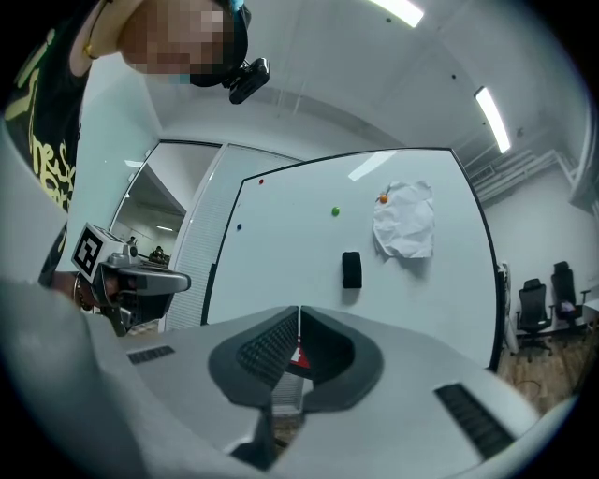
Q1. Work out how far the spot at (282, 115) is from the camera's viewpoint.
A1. 1.583 meters.

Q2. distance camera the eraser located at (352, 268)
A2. 0.398 meters, roughly.

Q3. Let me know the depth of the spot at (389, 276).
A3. 0.382 meters or so.

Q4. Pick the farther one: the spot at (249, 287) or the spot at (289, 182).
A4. The farther one is the spot at (289, 182).

